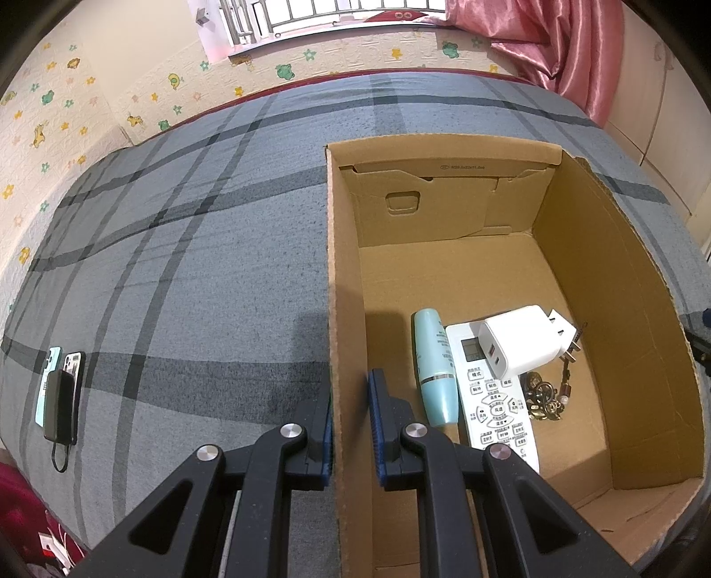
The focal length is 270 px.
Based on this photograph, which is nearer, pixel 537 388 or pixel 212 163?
pixel 537 388

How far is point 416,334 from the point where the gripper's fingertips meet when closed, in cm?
8.6

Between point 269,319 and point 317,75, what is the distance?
116.4 centimetres

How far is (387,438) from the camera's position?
7.6 cm

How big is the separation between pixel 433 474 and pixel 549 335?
0.491ft

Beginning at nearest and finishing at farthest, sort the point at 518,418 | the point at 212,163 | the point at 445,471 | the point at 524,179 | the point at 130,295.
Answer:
the point at 445,471 < the point at 518,418 < the point at 524,179 < the point at 130,295 < the point at 212,163

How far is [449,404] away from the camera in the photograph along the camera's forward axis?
16.4 cm

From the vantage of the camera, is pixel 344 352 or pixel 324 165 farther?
pixel 324 165

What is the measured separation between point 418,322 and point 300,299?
4.51 inches

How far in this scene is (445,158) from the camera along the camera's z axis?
18.7 cm

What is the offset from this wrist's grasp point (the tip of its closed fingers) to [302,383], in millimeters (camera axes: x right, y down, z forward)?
(-39, 26, 84)

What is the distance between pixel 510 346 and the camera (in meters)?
0.155

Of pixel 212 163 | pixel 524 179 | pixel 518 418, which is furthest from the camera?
pixel 212 163

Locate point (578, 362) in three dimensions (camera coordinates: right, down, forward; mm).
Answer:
(201, 48, 176)

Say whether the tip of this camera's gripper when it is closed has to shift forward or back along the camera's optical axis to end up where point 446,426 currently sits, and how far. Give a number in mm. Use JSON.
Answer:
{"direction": "forward", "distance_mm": 42}

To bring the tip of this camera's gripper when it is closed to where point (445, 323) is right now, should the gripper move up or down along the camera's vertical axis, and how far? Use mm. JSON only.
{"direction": "up", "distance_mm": 22}

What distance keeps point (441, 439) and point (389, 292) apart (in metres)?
0.174

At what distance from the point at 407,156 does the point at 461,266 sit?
0.374ft

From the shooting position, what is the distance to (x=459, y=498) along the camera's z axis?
51mm

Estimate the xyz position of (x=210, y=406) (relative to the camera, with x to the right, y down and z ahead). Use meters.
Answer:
(-0.126, 0.089, 0.212)

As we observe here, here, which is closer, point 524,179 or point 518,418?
point 518,418

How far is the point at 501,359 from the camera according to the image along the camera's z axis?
0.155 m

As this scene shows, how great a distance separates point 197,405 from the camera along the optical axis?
8.41 inches

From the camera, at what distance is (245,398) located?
8.39 inches

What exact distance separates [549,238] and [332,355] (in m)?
0.259

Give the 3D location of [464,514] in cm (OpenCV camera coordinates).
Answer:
(2.6, 4.7, 4.6)

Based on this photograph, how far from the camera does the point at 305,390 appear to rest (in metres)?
0.211
